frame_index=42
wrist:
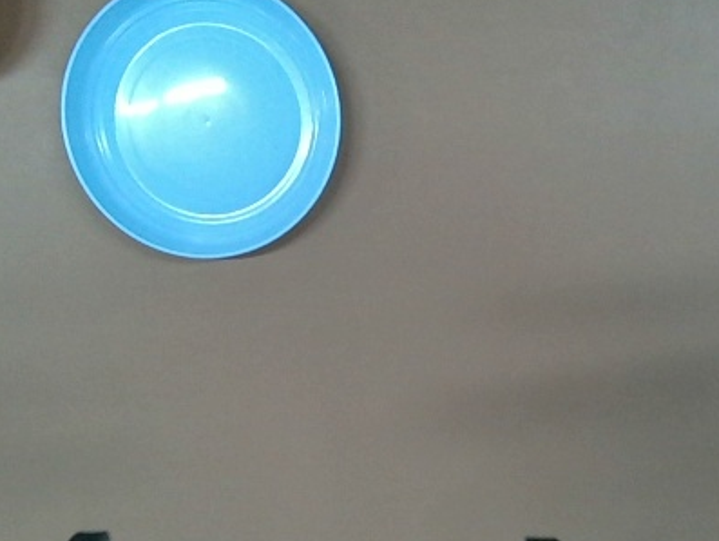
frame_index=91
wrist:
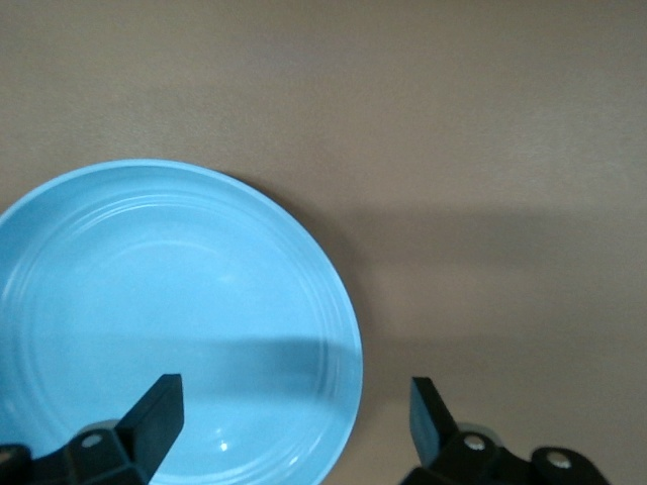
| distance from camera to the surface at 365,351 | 20.9 cm. |
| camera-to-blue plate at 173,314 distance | 20.1 cm. |
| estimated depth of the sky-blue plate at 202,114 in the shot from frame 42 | 52.1 cm. |
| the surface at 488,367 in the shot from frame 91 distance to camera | 20.9 cm. |
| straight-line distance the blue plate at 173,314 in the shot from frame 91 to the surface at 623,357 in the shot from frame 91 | 23.9 cm. |
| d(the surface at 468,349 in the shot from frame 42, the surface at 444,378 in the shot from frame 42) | 3.0 cm. |
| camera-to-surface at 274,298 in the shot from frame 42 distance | 54.6 cm. |
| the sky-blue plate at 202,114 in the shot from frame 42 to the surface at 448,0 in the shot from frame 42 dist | 19.8 cm. |
